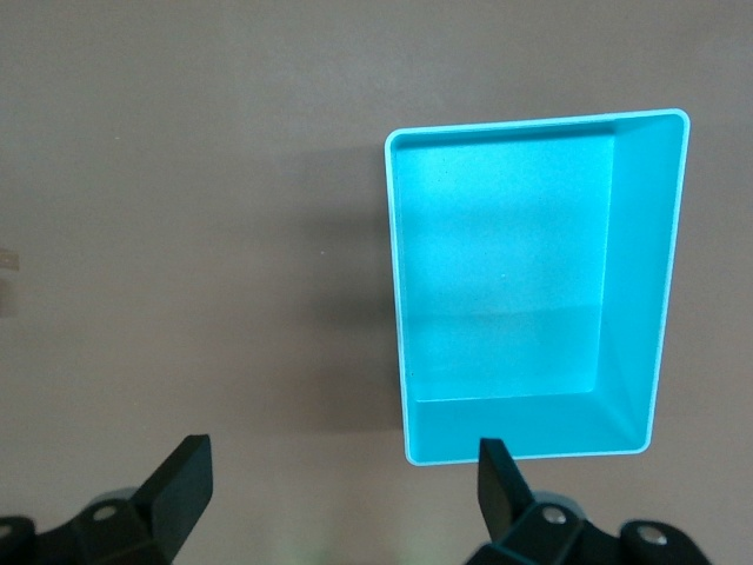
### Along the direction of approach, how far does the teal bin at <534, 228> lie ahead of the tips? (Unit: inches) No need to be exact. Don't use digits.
thirteen inches

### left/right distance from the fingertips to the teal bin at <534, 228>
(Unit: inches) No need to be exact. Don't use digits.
right seven inches

